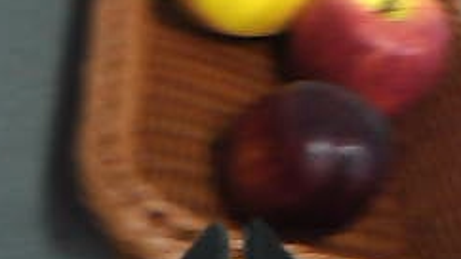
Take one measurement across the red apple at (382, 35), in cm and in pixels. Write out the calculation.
Actual size ≈ 6.9 cm
Endpoints: (308, 2), (449, 65)
Size in pixels = sqrt((449 - 308)^2 + (65 - 2)^2) = 154 px
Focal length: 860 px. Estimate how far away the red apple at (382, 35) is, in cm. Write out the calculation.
Depth = focal length * actual size / size in pixels = 860 * 6.9 / 154 = 38.5 cm
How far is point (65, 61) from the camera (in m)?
0.38
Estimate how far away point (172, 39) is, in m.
0.41
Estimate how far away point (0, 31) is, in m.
0.38
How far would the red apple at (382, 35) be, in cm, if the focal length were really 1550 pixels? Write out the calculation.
Depth = focal length * actual size / size in pixels = 1550 * 6.9 / 154 = 69.4 cm
